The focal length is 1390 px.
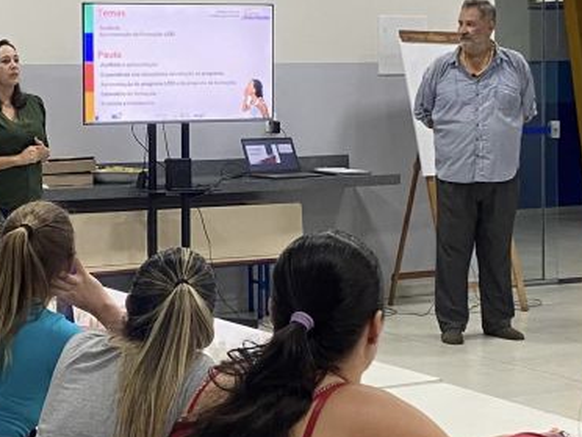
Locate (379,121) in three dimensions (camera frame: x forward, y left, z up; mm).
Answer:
(8769, -552, 608)

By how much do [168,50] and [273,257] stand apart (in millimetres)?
1419

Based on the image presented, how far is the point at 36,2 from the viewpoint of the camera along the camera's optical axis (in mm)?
7560

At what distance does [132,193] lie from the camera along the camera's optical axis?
7287mm

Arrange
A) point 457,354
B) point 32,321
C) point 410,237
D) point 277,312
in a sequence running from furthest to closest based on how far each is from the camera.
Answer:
point 410,237
point 457,354
point 32,321
point 277,312

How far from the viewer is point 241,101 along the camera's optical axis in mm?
7629

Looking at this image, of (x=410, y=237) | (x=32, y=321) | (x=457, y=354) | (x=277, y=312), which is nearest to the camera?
(x=277, y=312)

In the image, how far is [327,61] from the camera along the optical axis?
334 inches

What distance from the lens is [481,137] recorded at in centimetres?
737

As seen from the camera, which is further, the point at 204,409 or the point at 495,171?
the point at 495,171

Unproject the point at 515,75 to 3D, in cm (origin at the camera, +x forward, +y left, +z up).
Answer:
(746, -119, 75)

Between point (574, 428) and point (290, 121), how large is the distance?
17.8ft

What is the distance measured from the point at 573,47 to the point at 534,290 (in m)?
4.21

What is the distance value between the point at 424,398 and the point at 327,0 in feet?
17.6

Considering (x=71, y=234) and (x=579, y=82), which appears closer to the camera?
(x=71, y=234)

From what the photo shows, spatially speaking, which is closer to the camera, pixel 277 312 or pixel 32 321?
pixel 277 312

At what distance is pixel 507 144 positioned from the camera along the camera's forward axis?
741 cm

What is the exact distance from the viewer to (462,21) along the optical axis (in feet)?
23.9

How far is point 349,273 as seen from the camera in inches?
84.6

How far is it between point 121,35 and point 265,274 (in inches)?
69.4

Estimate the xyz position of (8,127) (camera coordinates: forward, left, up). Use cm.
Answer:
(640, 131, 42)

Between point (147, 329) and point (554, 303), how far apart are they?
6.64 m

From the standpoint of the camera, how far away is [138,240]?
7.59 m
